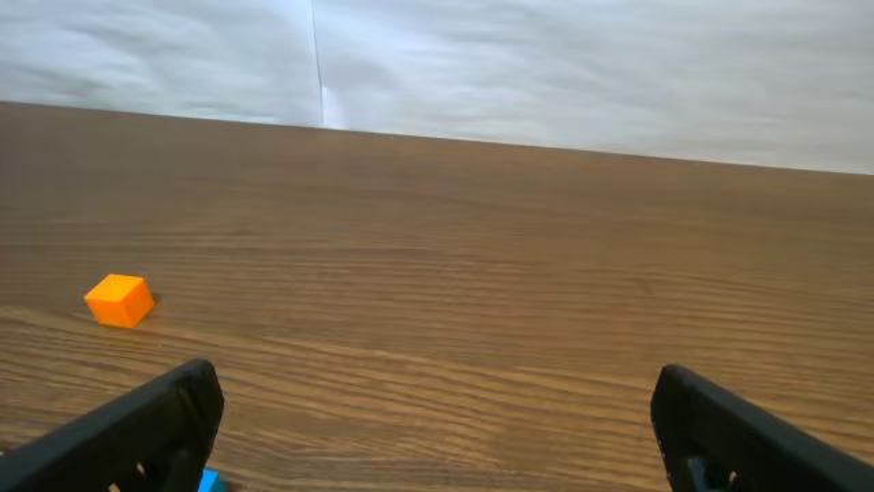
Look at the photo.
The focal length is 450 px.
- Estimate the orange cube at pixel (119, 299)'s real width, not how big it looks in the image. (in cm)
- 4.2cm.
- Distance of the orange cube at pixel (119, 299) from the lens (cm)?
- 30.6cm.
